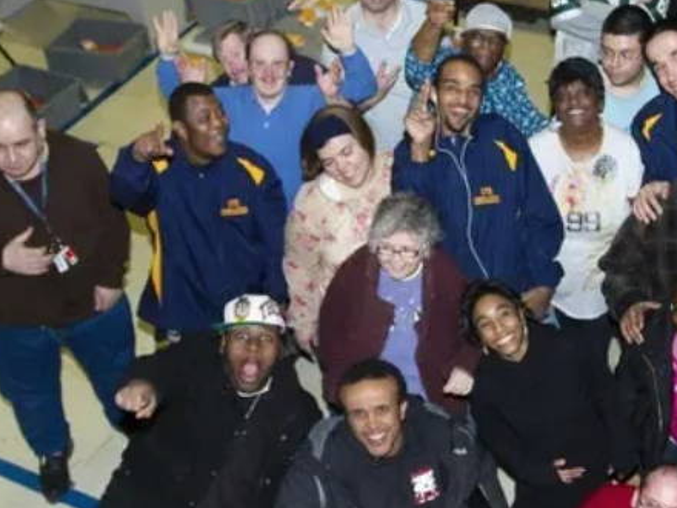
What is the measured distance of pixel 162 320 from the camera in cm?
415

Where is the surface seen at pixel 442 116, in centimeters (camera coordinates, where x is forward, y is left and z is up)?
(357, -39, 51)

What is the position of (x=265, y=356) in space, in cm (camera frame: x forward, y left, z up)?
(333, 25, -35)

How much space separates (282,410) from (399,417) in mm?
484

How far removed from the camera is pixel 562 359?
10.5 ft

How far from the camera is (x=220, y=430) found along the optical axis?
343 centimetres

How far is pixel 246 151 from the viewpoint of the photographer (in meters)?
3.85

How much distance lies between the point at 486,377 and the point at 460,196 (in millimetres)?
740

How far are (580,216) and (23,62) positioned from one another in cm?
554

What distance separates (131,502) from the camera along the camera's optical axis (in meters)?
3.64

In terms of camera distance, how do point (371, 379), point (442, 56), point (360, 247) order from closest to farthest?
1. point (371, 379)
2. point (360, 247)
3. point (442, 56)

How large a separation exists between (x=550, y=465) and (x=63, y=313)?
1.99 metres

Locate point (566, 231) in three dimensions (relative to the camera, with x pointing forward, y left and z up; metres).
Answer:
(3.73, -0.90, 0.09)

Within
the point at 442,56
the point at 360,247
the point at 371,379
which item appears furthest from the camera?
the point at 442,56

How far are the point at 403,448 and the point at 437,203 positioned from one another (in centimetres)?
96

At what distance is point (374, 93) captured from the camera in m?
4.41

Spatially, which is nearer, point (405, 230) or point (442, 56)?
point (405, 230)

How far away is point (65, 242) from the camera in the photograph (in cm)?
380

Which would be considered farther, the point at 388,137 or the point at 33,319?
the point at 388,137

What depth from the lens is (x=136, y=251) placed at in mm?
5750

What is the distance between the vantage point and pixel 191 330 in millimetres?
4161

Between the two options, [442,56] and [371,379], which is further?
[442,56]

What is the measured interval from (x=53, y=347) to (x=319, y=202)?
1317 mm
